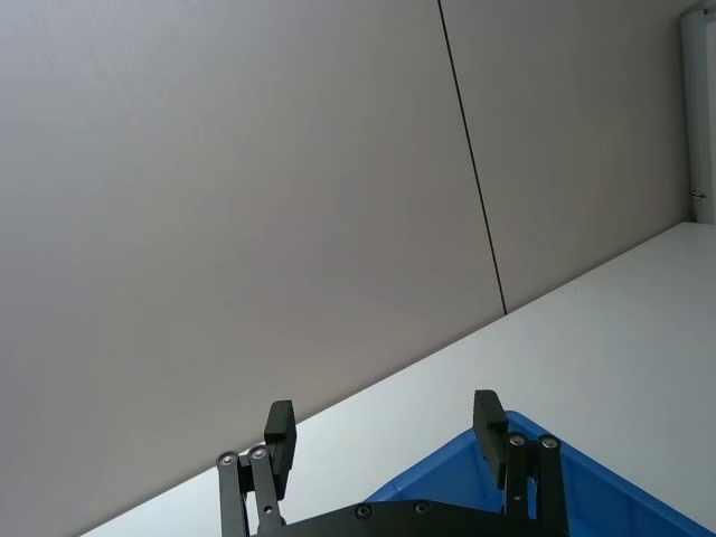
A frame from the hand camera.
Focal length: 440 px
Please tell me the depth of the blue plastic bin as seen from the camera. about 12 in
